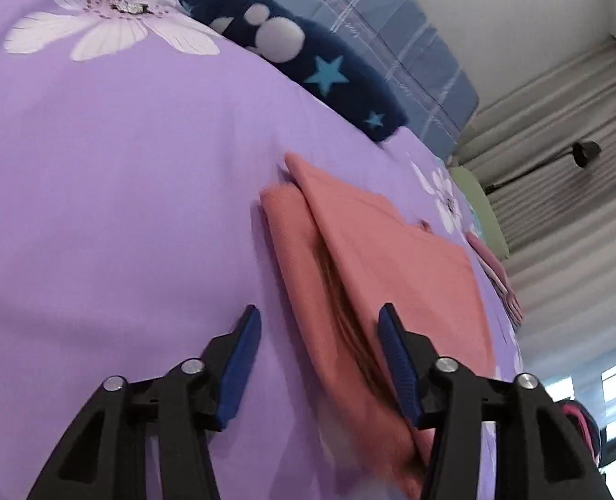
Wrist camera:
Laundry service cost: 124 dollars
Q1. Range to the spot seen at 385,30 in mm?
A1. 775 mm.

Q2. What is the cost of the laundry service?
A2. 124 dollars

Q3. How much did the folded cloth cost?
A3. Can't tell from the photo

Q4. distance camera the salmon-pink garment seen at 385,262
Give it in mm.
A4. 192 mm.

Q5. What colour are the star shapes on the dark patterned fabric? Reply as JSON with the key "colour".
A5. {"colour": "teal"}

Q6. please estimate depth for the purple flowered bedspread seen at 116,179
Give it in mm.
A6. 103 mm.

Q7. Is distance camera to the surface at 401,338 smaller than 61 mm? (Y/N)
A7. N.

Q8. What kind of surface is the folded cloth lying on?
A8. A bed with a flowered cover

